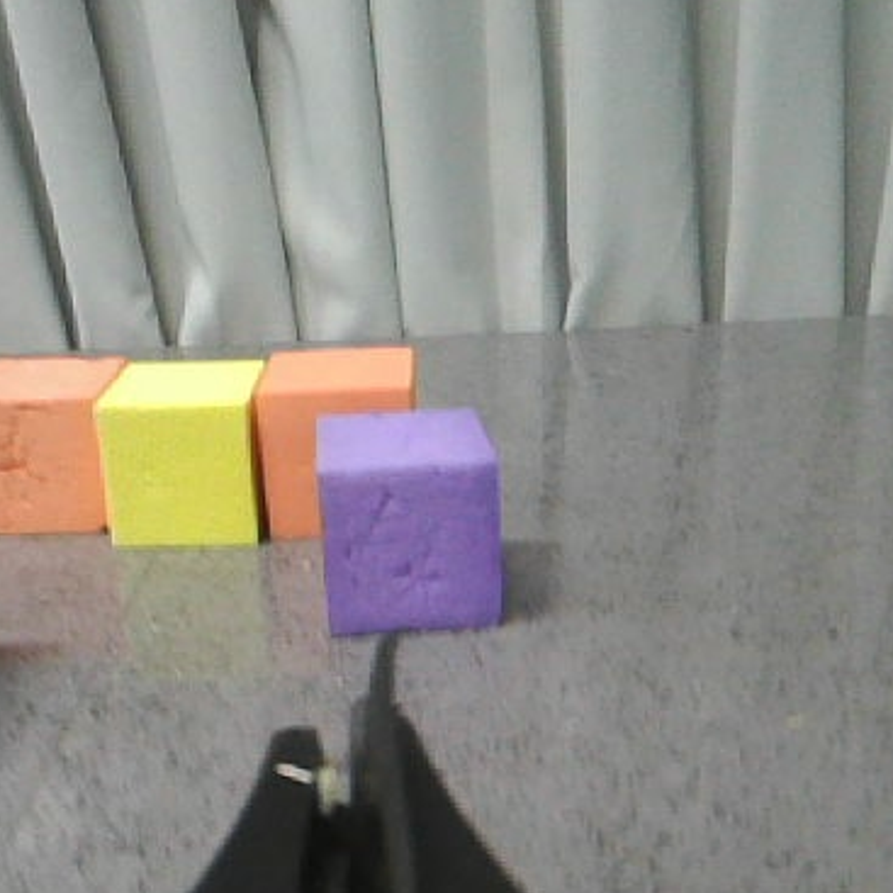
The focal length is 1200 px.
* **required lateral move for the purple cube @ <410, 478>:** right
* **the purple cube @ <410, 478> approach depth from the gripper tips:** 259 millimeters
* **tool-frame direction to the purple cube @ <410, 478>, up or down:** down
